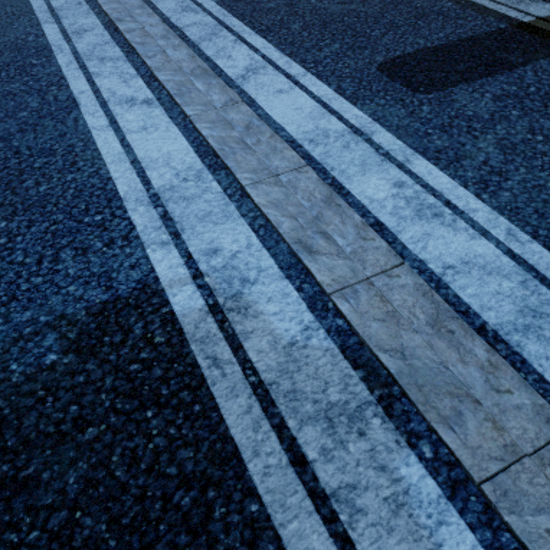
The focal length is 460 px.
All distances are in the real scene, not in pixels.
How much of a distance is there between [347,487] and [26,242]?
2643 millimetres

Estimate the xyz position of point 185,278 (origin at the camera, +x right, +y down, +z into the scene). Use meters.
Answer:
(-0.56, 0.03, 2.88)

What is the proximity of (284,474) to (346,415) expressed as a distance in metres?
0.41

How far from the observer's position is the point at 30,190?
12.0ft

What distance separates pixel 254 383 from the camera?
2314 mm

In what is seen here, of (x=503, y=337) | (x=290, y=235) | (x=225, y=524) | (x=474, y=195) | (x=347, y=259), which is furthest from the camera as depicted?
(x=474, y=195)

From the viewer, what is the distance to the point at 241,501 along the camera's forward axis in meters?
1.91

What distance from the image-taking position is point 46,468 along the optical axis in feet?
6.78

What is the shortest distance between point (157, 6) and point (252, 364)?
20.3 feet

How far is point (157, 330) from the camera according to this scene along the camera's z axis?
260 centimetres

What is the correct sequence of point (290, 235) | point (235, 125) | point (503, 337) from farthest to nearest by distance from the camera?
1. point (235, 125)
2. point (290, 235)
3. point (503, 337)

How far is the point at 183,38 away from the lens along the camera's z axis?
582cm

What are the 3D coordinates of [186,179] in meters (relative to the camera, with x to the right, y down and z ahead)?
(-0.68, -0.73, 3.65)

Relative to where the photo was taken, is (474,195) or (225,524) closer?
(225,524)

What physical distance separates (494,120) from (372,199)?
1.55 m

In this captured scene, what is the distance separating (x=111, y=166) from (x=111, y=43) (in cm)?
281

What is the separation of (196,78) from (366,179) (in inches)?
93.6

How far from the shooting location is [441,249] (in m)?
2.94

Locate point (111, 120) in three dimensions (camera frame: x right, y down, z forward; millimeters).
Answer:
(-1496, -1403, 4387)

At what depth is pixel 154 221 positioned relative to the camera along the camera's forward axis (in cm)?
330

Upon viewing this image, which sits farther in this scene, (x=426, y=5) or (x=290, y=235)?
(x=426, y=5)

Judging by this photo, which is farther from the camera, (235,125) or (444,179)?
(235,125)

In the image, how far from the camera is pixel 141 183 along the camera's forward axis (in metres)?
3.64
